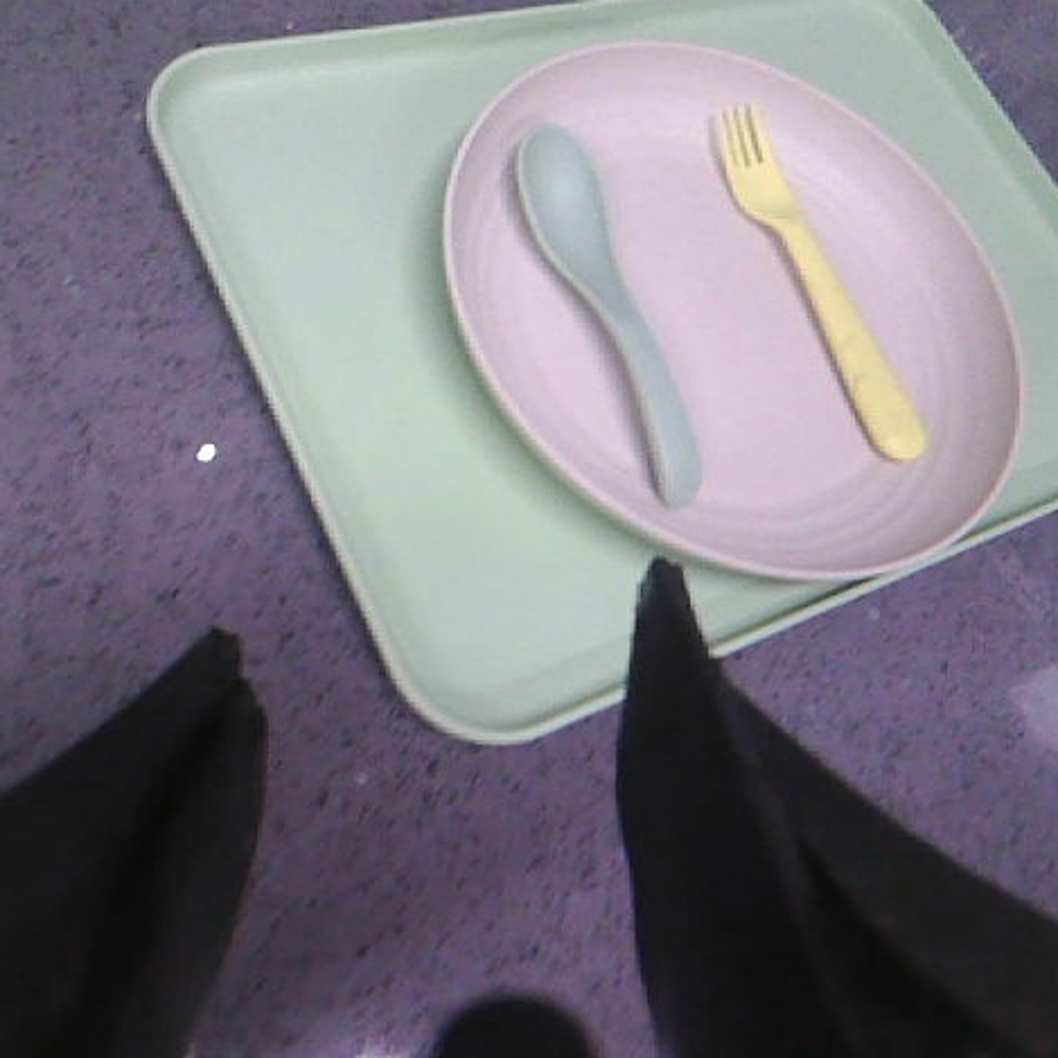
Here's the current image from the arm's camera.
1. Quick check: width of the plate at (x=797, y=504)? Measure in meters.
0.225 meters
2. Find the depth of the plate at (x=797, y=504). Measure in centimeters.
39.8 centimeters
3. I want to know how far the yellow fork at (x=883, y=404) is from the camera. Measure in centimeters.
41.9 centimeters
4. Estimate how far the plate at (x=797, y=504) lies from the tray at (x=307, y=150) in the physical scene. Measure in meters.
0.219 meters
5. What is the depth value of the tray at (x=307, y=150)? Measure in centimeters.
40.5 centimeters
